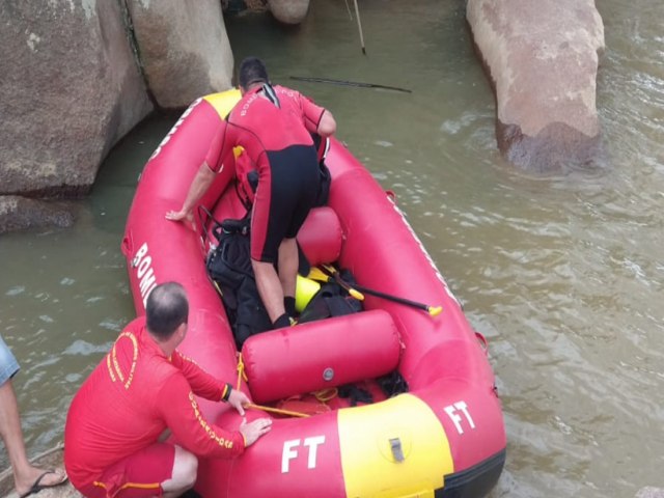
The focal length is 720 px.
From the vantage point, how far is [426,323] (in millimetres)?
3209

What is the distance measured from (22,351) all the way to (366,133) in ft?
10.2

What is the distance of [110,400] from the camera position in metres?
2.39

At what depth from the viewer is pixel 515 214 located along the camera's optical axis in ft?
15.8

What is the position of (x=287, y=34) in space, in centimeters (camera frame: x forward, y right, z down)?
(733, -45, -219)

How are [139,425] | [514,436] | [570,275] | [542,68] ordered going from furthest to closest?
[542,68] > [570,275] > [514,436] > [139,425]

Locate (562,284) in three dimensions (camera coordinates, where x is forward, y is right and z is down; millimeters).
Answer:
(4250, 1372, 213)

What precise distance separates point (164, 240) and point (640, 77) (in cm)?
485

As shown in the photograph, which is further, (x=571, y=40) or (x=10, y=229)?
(x=571, y=40)

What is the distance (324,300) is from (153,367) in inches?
51.6

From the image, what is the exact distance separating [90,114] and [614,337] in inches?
141

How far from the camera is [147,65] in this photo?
18.1 ft

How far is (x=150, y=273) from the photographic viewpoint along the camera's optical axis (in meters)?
3.48

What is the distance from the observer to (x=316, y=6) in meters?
7.91

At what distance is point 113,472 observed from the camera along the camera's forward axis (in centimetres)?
246

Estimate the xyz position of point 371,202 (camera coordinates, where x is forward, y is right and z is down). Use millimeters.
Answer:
(3922, 219, -253)

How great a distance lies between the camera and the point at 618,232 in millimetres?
4648

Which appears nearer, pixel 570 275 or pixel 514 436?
pixel 514 436

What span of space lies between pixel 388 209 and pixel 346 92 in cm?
265

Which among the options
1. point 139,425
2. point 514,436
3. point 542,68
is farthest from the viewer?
point 542,68

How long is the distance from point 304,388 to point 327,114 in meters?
1.40

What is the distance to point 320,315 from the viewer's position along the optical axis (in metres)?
3.45

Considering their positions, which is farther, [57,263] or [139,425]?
[57,263]
